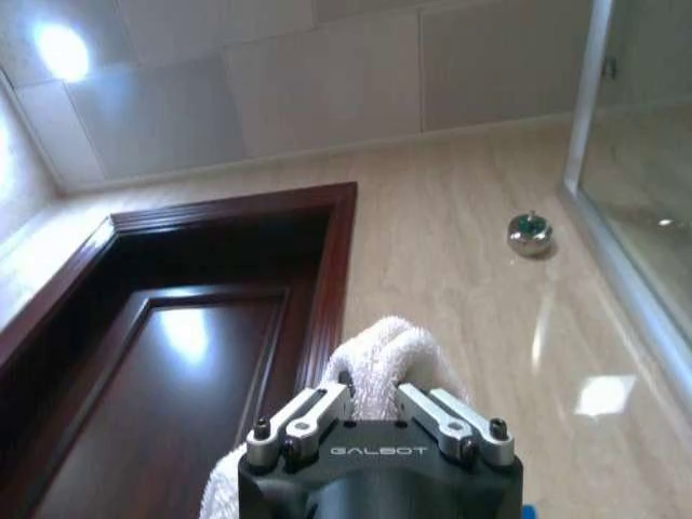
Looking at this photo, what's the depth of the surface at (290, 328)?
91.5 centimetres
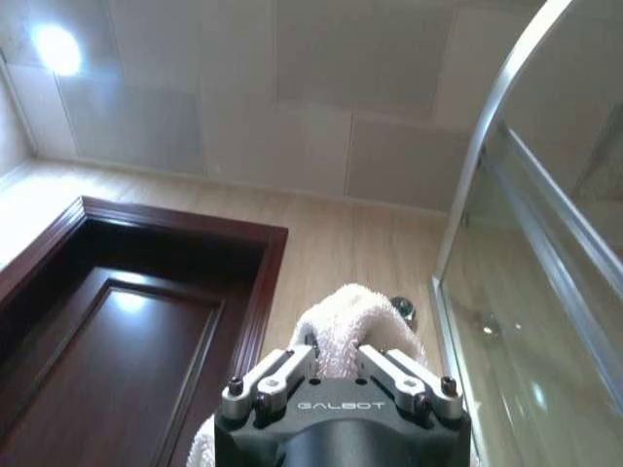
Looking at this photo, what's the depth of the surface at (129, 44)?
124.2 centimetres
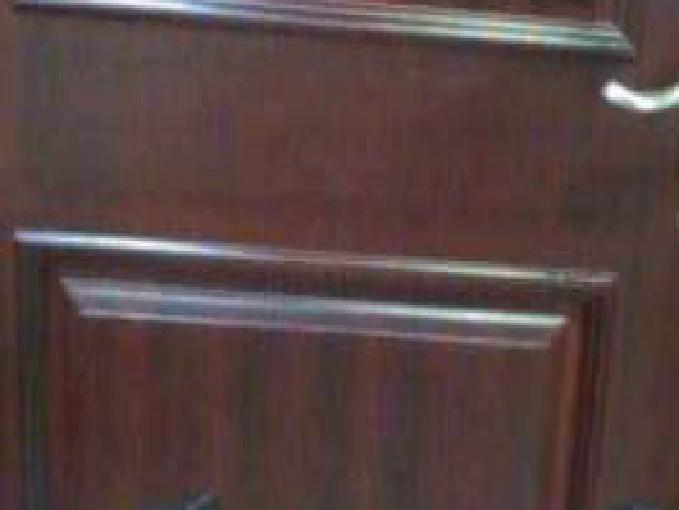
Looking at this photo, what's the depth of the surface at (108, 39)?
62.6 centimetres
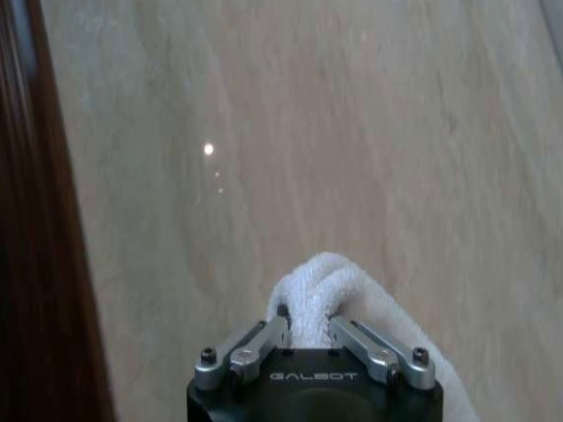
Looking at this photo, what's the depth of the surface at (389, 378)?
12.5 centimetres
